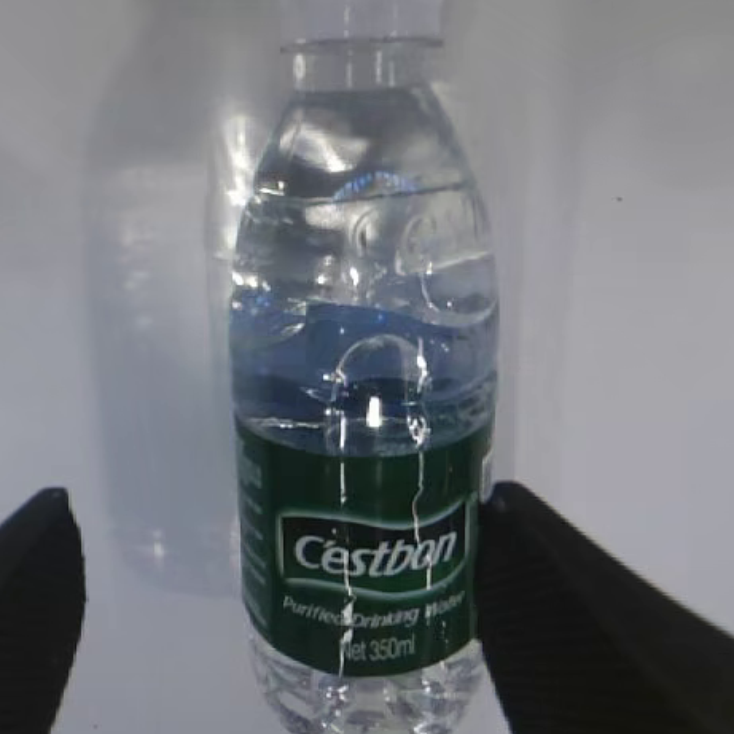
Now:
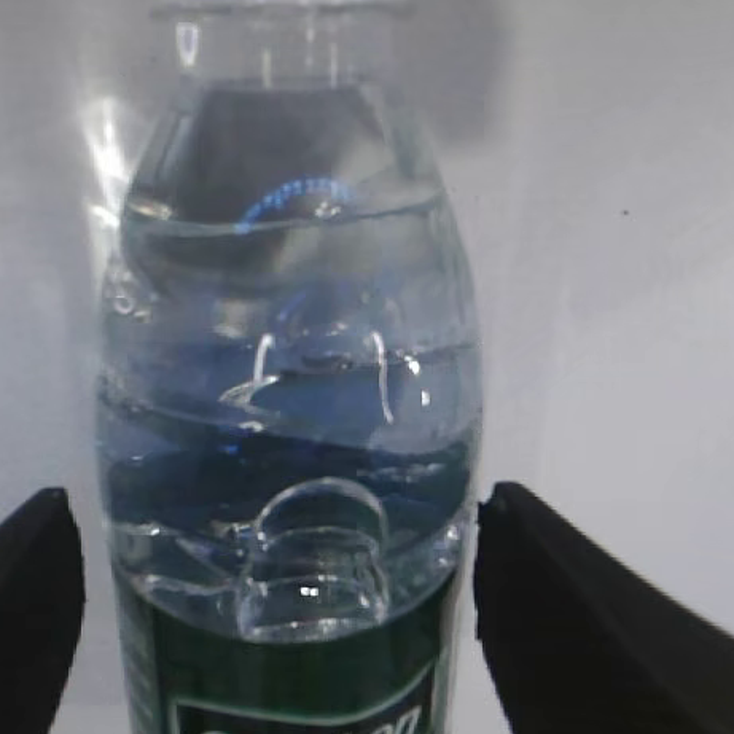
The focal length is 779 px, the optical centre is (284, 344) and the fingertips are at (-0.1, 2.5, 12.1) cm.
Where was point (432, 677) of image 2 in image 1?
[464, 511]
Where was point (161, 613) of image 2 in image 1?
[274, 444]
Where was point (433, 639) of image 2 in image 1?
[465, 480]
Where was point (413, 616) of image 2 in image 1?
[449, 454]
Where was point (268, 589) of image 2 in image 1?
[346, 418]
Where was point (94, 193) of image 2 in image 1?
[229, 182]
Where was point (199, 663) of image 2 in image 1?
[298, 480]
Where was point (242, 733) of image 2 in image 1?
[327, 534]
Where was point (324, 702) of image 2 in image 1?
[383, 509]
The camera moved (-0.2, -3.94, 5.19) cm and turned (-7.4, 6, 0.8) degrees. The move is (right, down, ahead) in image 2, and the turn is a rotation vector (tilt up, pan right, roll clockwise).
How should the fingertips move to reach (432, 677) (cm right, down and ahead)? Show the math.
In image 1: (464, 511)
Lens distortion: small
Corrected for the turn = (464, 511) rotated by (7.4, -6, -0.8) degrees = (379, 404)
Shift in y = 404 − 677 = -273 px
Pixels from centre = 404 − 344 = 60 px
Depth = (focal length × move down − pixels from centre × move ahead) ÷ shift = (779 × (-3.94) − 60 × 5.19) ÷ (-273) = (-3069.26 − 311.4) ÷ (-273) = -3380.66 ÷ (-273) = 12.4 cm
Right of the camera = (x − centre x) × depth ÷ focal length = (432 − 284) × 12.4 ÷ 779 = 2.4 cm
Down from the camera = (y − centre y) × depth ÷ focal length = (677 − 344) × 12.4 ÷ 779 = 5.3 cm
From the fingertips = (right, down, depth) − fingertips = (2.4, 5.3, 12.4) − (-0.1, 2.5, 12.1) = (2.5, 2.8, 0.3) cm
Is that point where the fingertips would close? no
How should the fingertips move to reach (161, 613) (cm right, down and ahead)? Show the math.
In image 1: (274, 444)
Lens distortion: small
Corrected for the turn = (274, 444) rotated by (7.4, -6, -0.8) degrees = (193, 344)
Shift in y = 344 − 613 = -269 px
Pixels from centre = 344 − 344 = 0 px
Depth = (focal length × move down − pixels from centre × move ahead) ÷ shift = (779 × (-3.94) − 0 × 5.19) ÷ (-269) = (-3069.26 − 0) ÷ (-269) = -3069.26 ÷ (-269) = 11.4 cm
Right of the camera = (x − centre x) × depth ÷ focal length = (161 − 284) × 11.4 ÷ 779 = -1.8 cm
Down from the camera = (y − centre y) × depth ÷ focal length = (613 − 344) × 11.4 ÷ 779 = 3.9 cm
From the fingertips = (right, down, depth) − fingertips = (-1.8, 3.9, 11.4) − (-0.1, 2.5, 12.1) = (-1.7, 1.4, -0.7) cm
Is that point where the fingertips would close? yes
